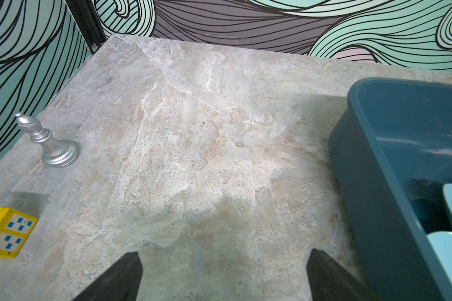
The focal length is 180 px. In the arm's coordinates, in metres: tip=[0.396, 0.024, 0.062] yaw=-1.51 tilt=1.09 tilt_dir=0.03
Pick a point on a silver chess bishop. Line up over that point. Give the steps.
Silver chess bishop: pixel (60, 153)
Where the gripper would land: (220, 268)
Error right in the picture ≈ -0.161 m
Error up in the picture ≈ 0.091 m
Picture right, in the arm's axes = (cos(yaw), sin(yaw)) = (cos(-1.51), sin(-1.51)) = (0.061, -0.998)
Picture up, in the arm's axes = (-sin(yaw), cos(yaw)) = (0.998, 0.061)
Move = error right × picture right + error up × picture up = -0.161 × (0.061, -0.998) + 0.091 × (0.998, 0.061) = (0.081, 0.166) m
Target = tip + move = (0.396, 0.024) + (0.081, 0.166) = (0.477, 0.190) m
Distance to move = √(0.081² + 0.166²) = 0.185 m
Lined up before moving (within 0.02 m)? 0.185 ≥ 0.02, so no
